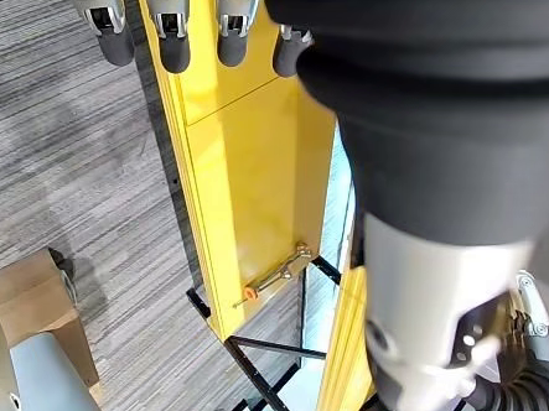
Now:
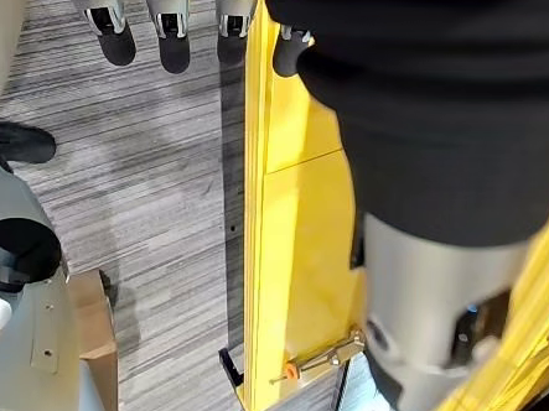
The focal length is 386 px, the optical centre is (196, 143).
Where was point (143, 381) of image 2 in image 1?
[119, 336]
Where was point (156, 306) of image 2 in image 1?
[116, 267]
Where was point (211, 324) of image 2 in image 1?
[173, 271]
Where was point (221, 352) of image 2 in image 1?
[188, 292]
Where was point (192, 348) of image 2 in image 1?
[160, 295]
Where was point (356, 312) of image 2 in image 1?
[298, 229]
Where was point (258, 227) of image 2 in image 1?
[191, 176]
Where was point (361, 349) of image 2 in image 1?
[309, 261]
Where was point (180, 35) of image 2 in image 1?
on the gripper
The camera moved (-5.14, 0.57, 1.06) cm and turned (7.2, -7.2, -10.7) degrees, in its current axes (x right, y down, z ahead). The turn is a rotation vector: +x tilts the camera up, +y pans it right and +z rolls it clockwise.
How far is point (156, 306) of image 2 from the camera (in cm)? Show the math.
Same point in image 1: (116, 267)
Lens distortion: small
Corrected for the turn = (116, 267) rotated by (-7.2, 7.2, 10.7) degrees = (136, 306)
Parallax in x = 136 − 156 = -20 px
Pixels from centre = 136 − 196 = -60 px
Depth = (focal length × move right − pixels from centre × move ahead) / parallax = (386 × (-5.14) − (-60) × 1.06) / (-20) = (-1984.04 − (-63.6)) / (-20) = -1920.44 / (-20) = 96.0 cm
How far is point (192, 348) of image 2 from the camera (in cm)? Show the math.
Same point in image 1: (160, 295)
Lens distortion: small
Corrected for the turn = (160, 295) rotated by (-7.2, 7.2, 10.7) degrees = (174, 347)
Parallax in x = 174 − 192 = -18 px
Pixels from centre = 174 − 196 = -22 px
Depth = (focal length × move right − pixels from centre × move ahead) / parallax = (386 × (-5.14) − (-22) × 1.06) / (-18) = (-1984.04 − (-23.32)) / (-18) = -1960.72 / (-18) = 108.9 cm
